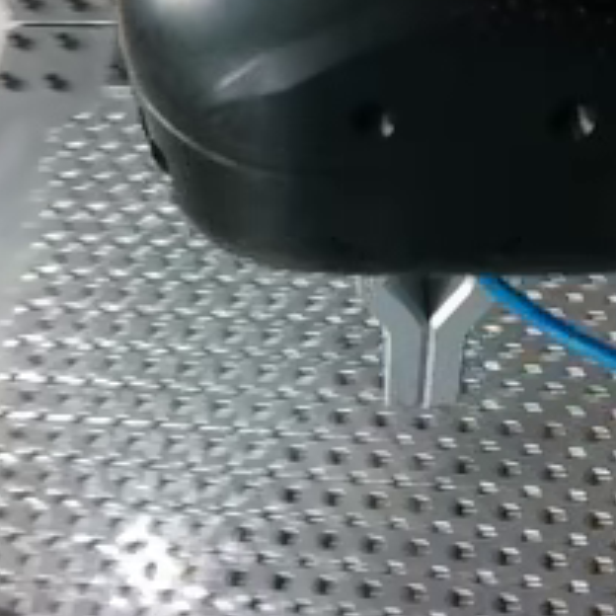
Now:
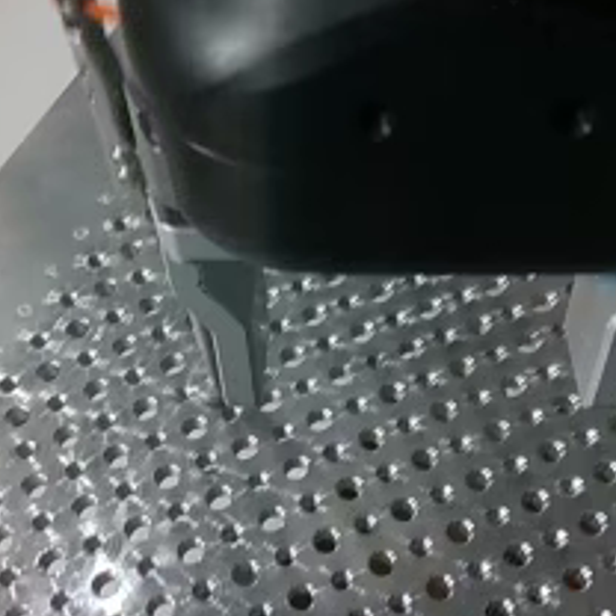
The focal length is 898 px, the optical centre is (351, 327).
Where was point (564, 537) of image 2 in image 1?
out of view
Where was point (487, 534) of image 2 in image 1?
out of view
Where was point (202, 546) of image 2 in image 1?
out of view
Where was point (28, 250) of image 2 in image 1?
out of view
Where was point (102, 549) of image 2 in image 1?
out of view
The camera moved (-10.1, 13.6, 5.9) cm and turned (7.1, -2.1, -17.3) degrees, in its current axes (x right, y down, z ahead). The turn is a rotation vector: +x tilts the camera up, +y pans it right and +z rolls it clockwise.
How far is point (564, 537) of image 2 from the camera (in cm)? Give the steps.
Match in image 1: out of view, so can't triangulate
Depth ≈ 30.2 cm
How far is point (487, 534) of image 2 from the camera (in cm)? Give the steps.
Match in image 1: out of view, so can't triangulate
Depth ≈ 30.1 cm
